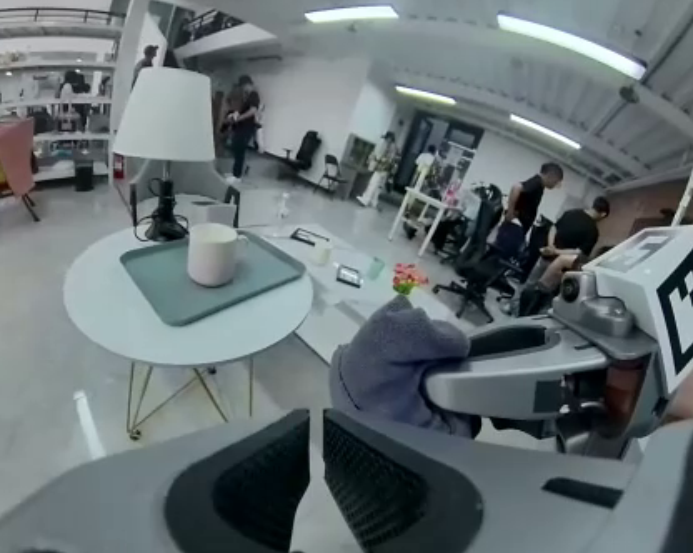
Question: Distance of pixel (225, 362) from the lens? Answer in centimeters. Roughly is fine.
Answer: 30 cm

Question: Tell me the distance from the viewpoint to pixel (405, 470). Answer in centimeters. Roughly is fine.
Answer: 6 cm

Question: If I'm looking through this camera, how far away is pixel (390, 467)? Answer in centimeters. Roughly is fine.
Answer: 7 cm

